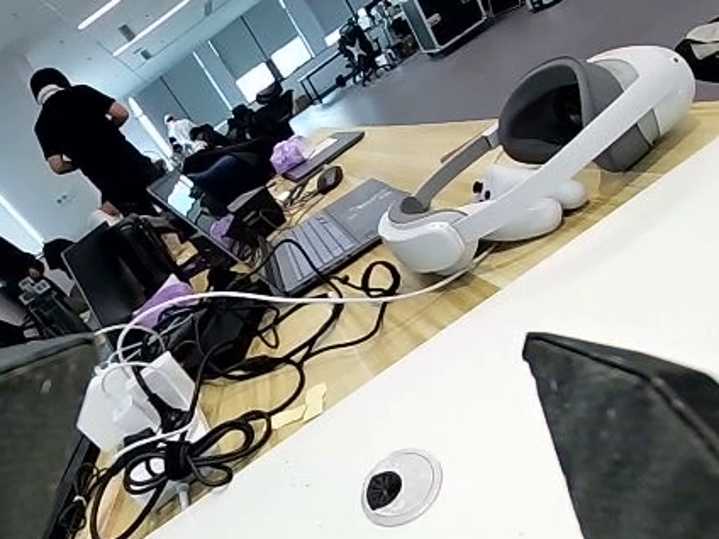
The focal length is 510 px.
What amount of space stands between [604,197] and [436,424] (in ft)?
0.926

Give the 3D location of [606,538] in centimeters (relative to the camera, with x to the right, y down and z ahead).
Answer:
(3.5, 3.9, 7.5)

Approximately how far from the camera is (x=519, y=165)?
25.15 inches

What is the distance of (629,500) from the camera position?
0.232ft

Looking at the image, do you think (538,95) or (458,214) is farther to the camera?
(538,95)

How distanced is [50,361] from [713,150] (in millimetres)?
525

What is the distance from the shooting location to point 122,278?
39.46 inches

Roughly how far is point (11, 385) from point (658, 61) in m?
0.554

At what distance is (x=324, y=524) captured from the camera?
1.075ft

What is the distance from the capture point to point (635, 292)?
36.8 centimetres

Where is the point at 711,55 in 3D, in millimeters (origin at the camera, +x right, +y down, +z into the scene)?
(719, -437, 1183)

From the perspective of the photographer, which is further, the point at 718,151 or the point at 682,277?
the point at 718,151

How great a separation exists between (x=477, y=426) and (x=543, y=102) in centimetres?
40.4

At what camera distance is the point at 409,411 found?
0.383 m

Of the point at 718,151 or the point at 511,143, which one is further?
the point at 511,143

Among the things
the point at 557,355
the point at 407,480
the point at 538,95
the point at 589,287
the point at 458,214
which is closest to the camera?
the point at 557,355

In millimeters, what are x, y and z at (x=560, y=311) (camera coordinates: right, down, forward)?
(145, 31, 391)

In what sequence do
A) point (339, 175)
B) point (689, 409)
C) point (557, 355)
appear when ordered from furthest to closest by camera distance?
point (339, 175)
point (557, 355)
point (689, 409)

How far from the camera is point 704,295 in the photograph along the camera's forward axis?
0.334 meters

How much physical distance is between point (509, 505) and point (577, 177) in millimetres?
378

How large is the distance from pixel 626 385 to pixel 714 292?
12.34 inches

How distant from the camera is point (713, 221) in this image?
389 millimetres

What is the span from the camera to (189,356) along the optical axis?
704mm
